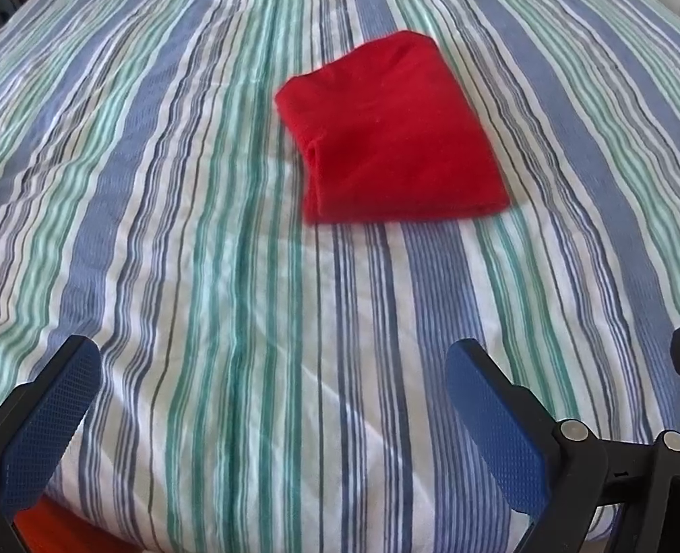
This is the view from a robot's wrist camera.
- depth of the bed @ column 207, row 247
Answer in cm.
- 36.0 cm
- depth of the red garment @ column 393, row 131
Answer in cm.
- 37.8 cm
- depth of pixel column 606, row 233
Answer in cm.
- 34.5 cm
- depth of pixel column 557, row 41
Answer in cm.
- 50.3 cm
